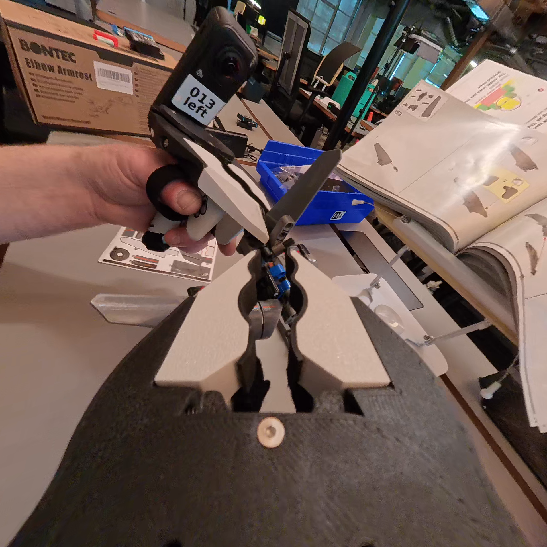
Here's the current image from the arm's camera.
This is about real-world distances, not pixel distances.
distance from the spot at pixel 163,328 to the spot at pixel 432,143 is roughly 432 mm
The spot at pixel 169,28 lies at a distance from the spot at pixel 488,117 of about 2009 mm.
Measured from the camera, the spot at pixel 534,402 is 230 mm away.
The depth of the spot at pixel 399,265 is 609 mm.
